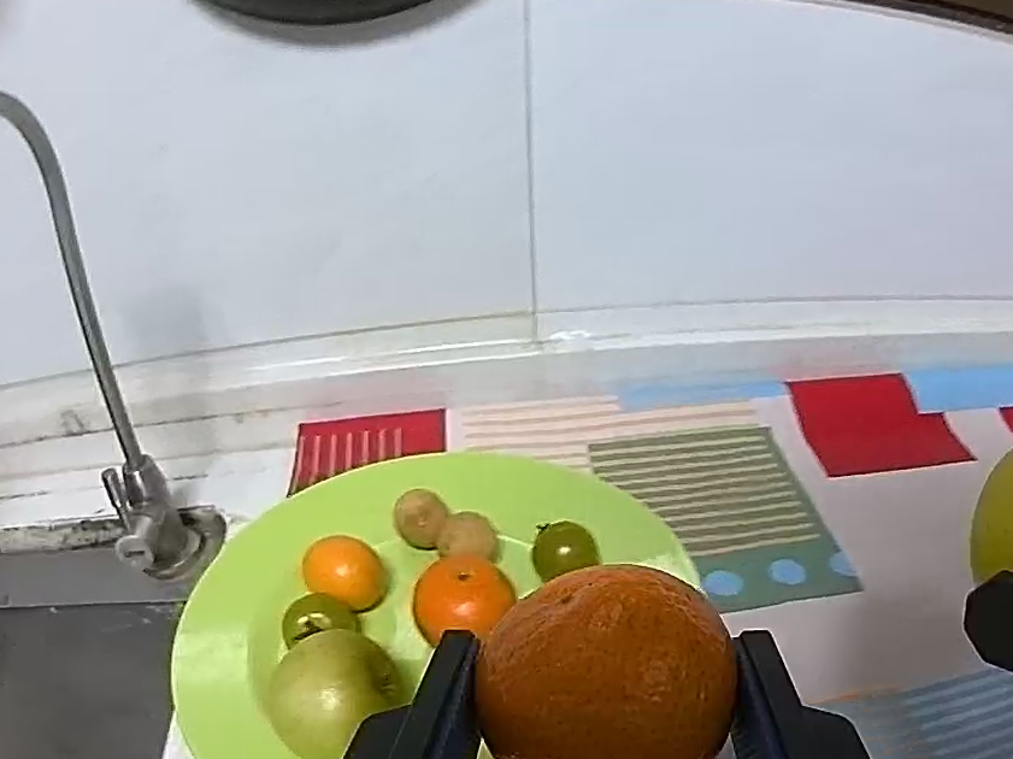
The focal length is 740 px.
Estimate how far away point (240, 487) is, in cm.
38.5
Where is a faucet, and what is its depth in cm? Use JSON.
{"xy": [168, 542], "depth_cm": 34.2}
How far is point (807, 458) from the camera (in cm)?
40.3
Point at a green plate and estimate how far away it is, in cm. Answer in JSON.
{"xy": [228, 645], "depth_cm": 26.6}
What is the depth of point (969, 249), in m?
0.445
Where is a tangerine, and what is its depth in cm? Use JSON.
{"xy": [602, 694], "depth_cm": 9.5}
